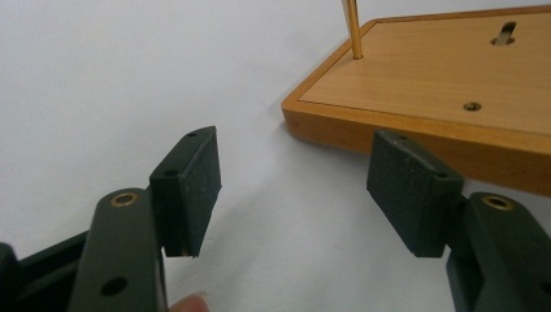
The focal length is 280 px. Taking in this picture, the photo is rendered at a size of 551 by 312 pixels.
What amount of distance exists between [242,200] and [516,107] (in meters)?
0.117

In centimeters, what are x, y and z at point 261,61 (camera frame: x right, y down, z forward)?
(-0.9, -6.5, 19.3)

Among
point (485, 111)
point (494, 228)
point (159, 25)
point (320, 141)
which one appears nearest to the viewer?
point (494, 228)

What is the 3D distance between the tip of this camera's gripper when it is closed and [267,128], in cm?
5.8

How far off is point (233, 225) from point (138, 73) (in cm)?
11.4

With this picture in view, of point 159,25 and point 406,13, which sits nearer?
point 159,25

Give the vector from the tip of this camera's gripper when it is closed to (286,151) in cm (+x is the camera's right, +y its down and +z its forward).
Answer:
(0.1, 0.2, 4.9)

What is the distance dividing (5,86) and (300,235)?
0.591 feet

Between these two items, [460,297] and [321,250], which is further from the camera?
[321,250]

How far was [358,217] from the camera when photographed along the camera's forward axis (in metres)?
0.141

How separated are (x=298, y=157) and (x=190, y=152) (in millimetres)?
84

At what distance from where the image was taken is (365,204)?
5.73 inches

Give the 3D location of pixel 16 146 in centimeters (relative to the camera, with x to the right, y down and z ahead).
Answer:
(-12.8, -0.5, 13.8)

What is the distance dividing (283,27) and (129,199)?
188 mm

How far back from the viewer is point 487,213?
0.219ft

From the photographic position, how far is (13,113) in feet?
0.483

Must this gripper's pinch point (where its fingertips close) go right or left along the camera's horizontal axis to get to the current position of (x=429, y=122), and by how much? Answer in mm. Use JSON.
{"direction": "right", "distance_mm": 55}

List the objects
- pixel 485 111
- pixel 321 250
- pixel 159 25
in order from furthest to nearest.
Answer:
pixel 159 25 → pixel 321 250 → pixel 485 111

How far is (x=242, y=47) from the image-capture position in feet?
0.650

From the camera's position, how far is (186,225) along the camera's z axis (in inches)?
2.87

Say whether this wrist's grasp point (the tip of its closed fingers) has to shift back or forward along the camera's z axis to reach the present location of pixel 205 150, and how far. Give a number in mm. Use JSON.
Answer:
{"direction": "back", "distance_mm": 21}

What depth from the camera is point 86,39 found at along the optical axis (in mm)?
183

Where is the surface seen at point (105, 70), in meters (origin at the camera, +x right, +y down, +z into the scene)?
(-0.104, -0.052, 0.171)

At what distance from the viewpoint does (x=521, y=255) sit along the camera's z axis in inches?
2.17

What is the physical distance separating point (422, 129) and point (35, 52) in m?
0.219

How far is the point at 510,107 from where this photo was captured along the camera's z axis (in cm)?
10.4

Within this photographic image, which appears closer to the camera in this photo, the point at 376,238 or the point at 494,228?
the point at 494,228
